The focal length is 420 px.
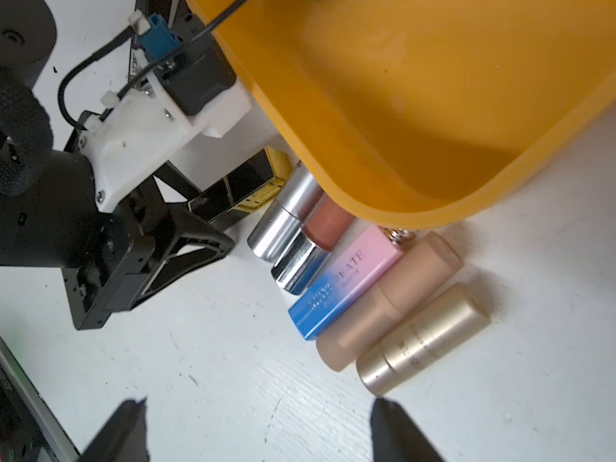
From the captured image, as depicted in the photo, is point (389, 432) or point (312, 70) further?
point (312, 70)

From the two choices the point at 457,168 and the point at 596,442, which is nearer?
the point at 596,442

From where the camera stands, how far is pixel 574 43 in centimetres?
20.1

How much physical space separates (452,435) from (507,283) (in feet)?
0.233

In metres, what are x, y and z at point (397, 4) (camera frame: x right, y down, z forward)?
(0.051, -0.123, 0.245)

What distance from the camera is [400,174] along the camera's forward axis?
0.781 ft

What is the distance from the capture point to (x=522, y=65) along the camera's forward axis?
211 millimetres

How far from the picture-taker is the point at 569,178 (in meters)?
0.203

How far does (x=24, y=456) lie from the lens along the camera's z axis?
38.0cm

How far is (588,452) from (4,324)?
0.531m

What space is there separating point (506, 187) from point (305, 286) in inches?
5.18

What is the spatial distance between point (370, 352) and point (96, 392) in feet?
0.848

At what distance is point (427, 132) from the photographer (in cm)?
23.1

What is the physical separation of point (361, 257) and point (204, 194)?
0.115 metres

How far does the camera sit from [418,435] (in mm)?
91

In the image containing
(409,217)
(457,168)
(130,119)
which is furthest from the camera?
(457,168)

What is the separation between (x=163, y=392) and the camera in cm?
31.7

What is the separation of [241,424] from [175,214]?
0.134 m

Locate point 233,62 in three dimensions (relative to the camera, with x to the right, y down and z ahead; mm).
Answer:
(-41, -86, 220)

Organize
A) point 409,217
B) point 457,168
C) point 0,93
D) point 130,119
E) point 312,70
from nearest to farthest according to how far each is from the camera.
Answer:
point 0,93
point 409,217
point 130,119
point 457,168
point 312,70

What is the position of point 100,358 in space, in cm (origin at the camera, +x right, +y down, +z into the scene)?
(-18.1, 10.2, 35.9)

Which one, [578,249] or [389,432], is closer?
[389,432]

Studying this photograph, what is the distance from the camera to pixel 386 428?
0.312ft
